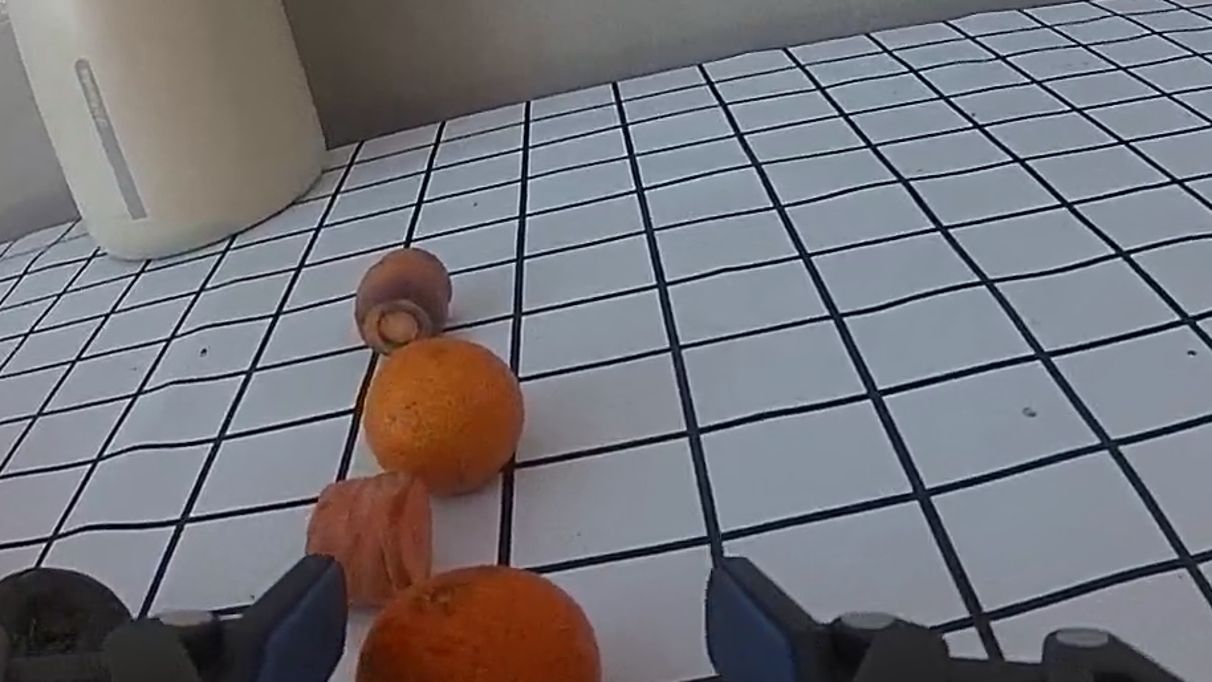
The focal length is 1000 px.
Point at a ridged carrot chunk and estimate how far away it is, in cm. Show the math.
Position in the image: (373, 536)
Opposite edges: (306, 542), (432, 539)
Apparent span = √((432 − 306)² + (542 − 539)²) = 126 px
Physical span ≈ 2.8 cm
Depth = focal length × physical span / apparent span = 1000 × 2.8 / 126 = 22.2 cm
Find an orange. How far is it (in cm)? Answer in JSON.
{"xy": [479, 676], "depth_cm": 13.3}
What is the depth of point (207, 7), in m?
0.413
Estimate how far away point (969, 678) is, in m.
0.083
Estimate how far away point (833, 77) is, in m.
0.450
